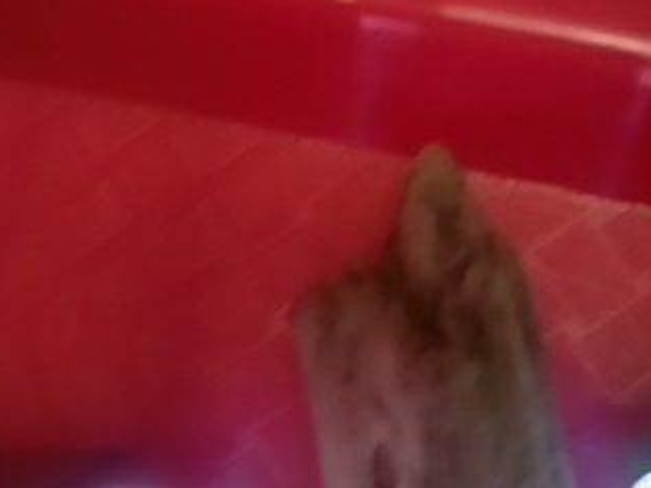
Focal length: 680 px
Input: camera to the surface at column 23, row 36 distance pls
Measure in inches.
Output: 2.9 inches.
Input: How much distance separates the camera from the surface at column 497, row 151 (inches)?
Output: 2.7 inches.
Input: What's the range from the camera to the surface at column 176, row 443 (inches)?
Output: 2.8 inches.
Input: Checking: how far is the surface at column 567, row 354 from my camera right now (inches)?
Output: 2.6 inches.
Input: Tell me the distance from the camera to the surface at column 187, row 445. Measure in inches.
Output: 2.8 inches.
Input: I need the actual distance from the surface at column 612, row 329 to the surface at column 187, row 445, not the on-screen one. Measure in inches.
Output: 1.8 inches.
Input: I'd like the distance from the camera to the surface at column 253, row 242. Measure in inches.
Output: 2.9 inches.
